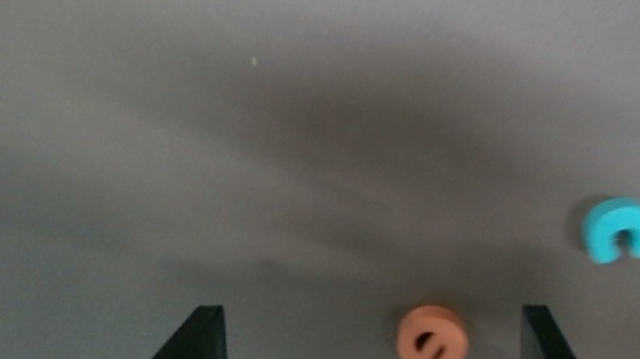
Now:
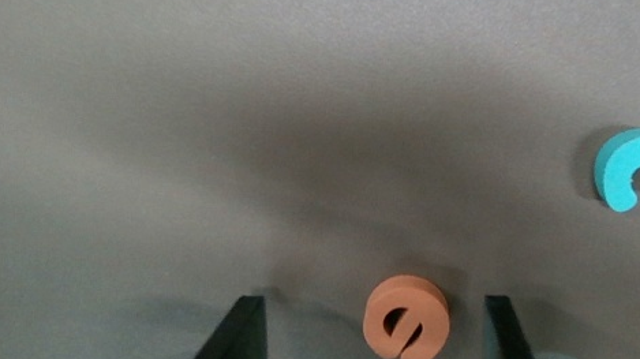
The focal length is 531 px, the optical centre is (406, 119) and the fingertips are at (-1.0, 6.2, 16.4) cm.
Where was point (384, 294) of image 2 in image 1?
[416, 320]
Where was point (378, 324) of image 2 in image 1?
[409, 342]
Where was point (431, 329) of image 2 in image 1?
[452, 350]
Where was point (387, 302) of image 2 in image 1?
[418, 326]
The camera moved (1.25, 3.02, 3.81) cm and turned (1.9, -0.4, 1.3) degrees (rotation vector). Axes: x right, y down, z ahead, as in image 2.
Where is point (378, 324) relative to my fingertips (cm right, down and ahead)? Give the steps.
Same point in image 1: (409, 342)
Lens distortion: small
Corrected for the turn = (409, 342) rotated by (-1.9, 0.4, -1.3) degrees = (418, 363)
Disparity in x = 418 − 378 = 40 px
Pixels from centre = 418 − 406 = 12 px
Depth = (focal length × move right − pixels from centre × move ahead) / disparity = (531 × 1.25 − 12 × 3.81) / 40 = (663.75 − 45.72) / 40 = 618.03 / 40 = 15.5 cm
Right of the camera = (x − centre x) × depth / focal length = (378 − 406) × 15.5 / 531 = -0.8 cm
Down from the camera = (y − centre y) × depth / focal length = (324 − 119) × 15.5 / 531 = 6.0 cm
From the fingertips = (right, down, depth) − fingertips = (-0.8, 6.0, 15.5) − (-1.0, 6.2, 16.4) = (0.2, -0.2, -0.9) cm
Between the fingers? yes
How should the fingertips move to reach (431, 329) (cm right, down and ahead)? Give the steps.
Same point in image 1: (452, 350)
Lens distortion: small
Corrected for the turn = (452, 350) rotated by (-1.9, 0.4, -1.3) degrees = (462, 370)
Disparity in y = 370 − 329 = 41 px
Pixels from centre = 370 − 119 = 251 px
Depth = (focal length × move down − pixels from centre × move ahead) / disparity = (531 × 3.02 − 251 × 3.81) / 41 = (1603.62 − 956.31) / 41 = 647.31 / 41 = 15.8 cm
Right of the camera = (x − centre x) × depth / focal length = (431 − 406) × 15.8 / 531 = 0.7 cm
Down from the camera = (y − centre y) × depth / focal length = (329 − 119) × 15.8 / 531 = 6.2 cm
From the fingertips = (right, down, depth) − fingertips = (0.7, 6.2, 15.8) − (-1.0, 6.2, 16.4) = (1.7, 0.0, -0.6) cm
Between the fingers? yes
